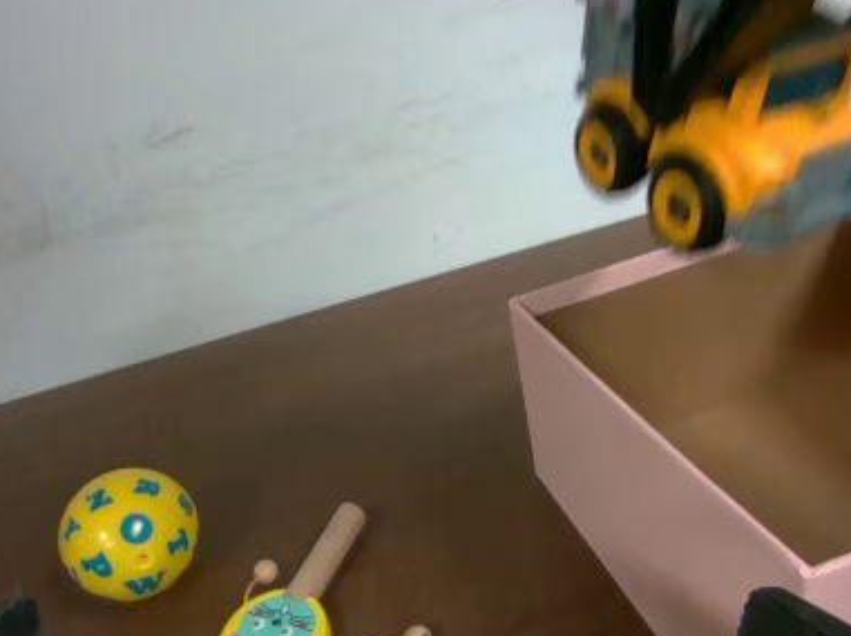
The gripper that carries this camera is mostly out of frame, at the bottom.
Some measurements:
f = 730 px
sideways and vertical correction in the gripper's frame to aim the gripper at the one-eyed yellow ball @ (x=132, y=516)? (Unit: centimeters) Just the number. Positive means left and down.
(+12.2, +13.2)

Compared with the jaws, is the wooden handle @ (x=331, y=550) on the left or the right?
left

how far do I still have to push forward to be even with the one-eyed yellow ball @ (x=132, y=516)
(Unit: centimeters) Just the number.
19.8

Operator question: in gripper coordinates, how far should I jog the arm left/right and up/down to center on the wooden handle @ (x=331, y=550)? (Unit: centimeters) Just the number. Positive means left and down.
(+3.2, +15.5)

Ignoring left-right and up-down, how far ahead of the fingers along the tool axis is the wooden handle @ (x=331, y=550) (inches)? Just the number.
8.0

